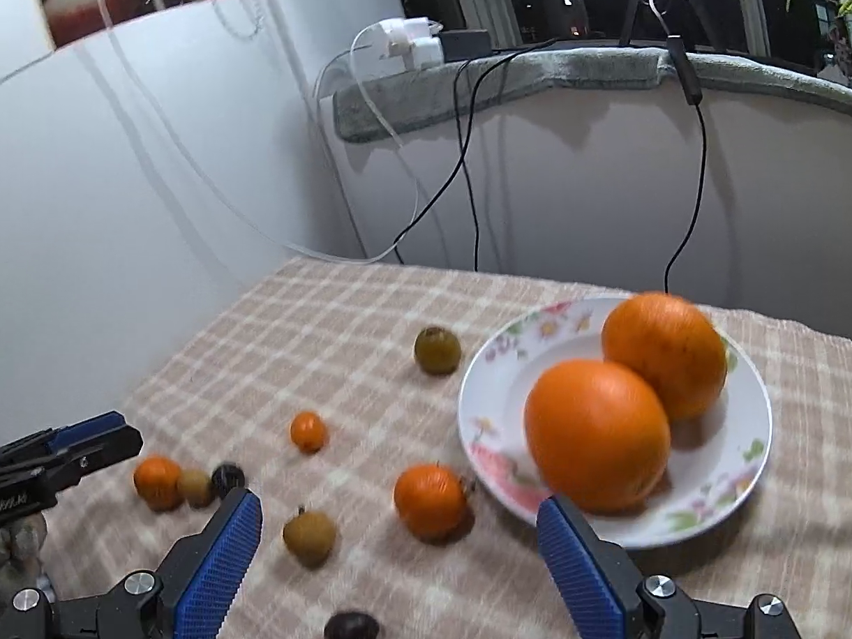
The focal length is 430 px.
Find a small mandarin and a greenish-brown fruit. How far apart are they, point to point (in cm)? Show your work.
Small mandarin: pixel (309, 430), depth ≈ 27.5 cm
Greenish-brown fruit: pixel (436, 350), depth ≈ 29.2 cm
Gap in the image plane ≈ 9.9 cm
Depth gap = 29.2 - 27.5 = 1.7 cm
Straight-line distance = √(gap in the image plane² + depth gap²) = √(9.9² + 1.7²) = 10.0 cm
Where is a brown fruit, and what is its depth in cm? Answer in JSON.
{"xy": [309, 537], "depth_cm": 20.5}
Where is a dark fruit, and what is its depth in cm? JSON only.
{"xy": [351, 633], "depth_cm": 16.5}
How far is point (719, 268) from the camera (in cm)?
36.1
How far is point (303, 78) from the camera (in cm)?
48.8
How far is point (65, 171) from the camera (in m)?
0.298
